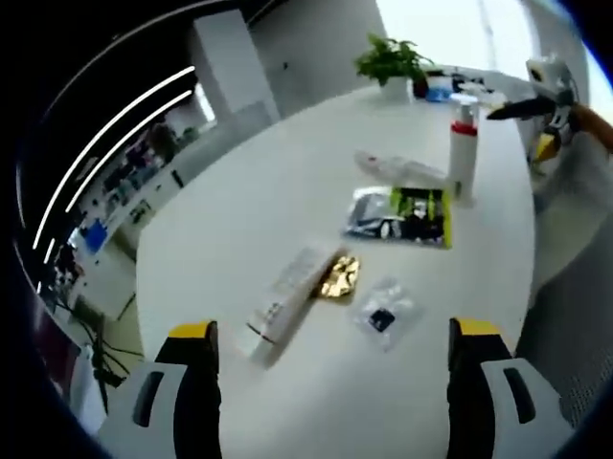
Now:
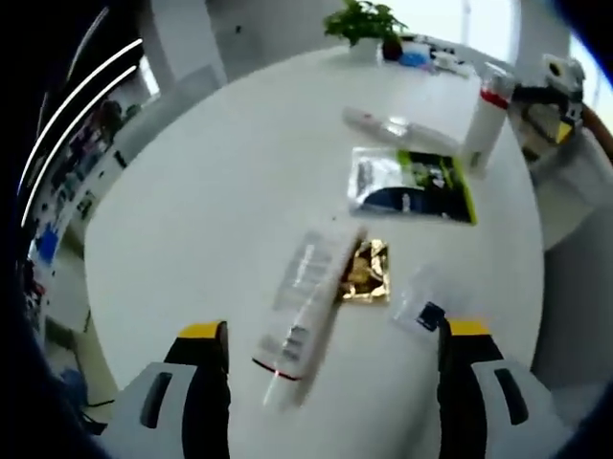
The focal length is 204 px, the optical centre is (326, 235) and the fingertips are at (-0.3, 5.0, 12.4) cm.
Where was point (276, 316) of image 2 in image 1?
[268, 298]
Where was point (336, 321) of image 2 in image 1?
[310, 311]
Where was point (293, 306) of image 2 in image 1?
[280, 293]
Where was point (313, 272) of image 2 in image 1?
[300, 273]
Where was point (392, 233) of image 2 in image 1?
[368, 253]
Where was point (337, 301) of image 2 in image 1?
[313, 296]
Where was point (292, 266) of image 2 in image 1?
[288, 269]
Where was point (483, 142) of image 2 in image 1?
[460, 171]
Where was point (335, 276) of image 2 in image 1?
[313, 277]
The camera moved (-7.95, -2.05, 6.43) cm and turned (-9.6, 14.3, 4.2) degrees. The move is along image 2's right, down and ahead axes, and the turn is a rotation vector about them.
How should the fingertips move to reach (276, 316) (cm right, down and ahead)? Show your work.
Same point in image 1: (268, 298)
Lens distortion: small
Corrected for the turn = (268, 298) rotated by (9.6, -14.3, -4.2) degrees = (215, 273)
Disparity in x = 215 - 276 = -61 px
Pixels from centre = 215 - 326 = -111 px
Depth = (focal length × move right - pixels from centre × move ahead) / disparity = (204 × (-7.95) - (-111) × 6.43) / (-61) = (-1621.8 - (-713.73)) / (-61) = -908.07 / (-61) = 14.9 cm
Right of the camera ≈ -4.0 cm
Down from the camera ≈ 6.5 cm
From the fingertips = (right, down, depth) - fingertips = (-4.0, 6.5, 14.9) - (-0.3, 5.0, 12.4) = (-3.7, 1.5, 2.5) cm
Between the fingers? no
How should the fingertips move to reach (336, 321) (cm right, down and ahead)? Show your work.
Same point in image 1: (310, 311)
Lens distortion: small
Corrected for the turn = (310, 311) rotated by (9.6, -14.3, -4.2) degrees = (263, 279)
Disparity in x = 263 - 336 = -73 px
Pixels from centre = 263 - 326 = -63 px
Depth = (focal length × move right - pixels from centre × move ahead) / disparity = (204 × (-7.95) - (-63) × 6.43) / (-73) = (-1621.8 - (-405.09)) / (-73) = -1216.71 / (-73) = 16.7 cm
Right of the camera ≈ 0.9 cm
Down from the camera ≈ 7.5 cm
From the fingertips = (right, down, depth) - fingertips = (0.9, 7.5, 16.7) - (-0.3, 5.0, 12.4) = (1.2, 2.5, 4.3) cm
Between the fingers? no
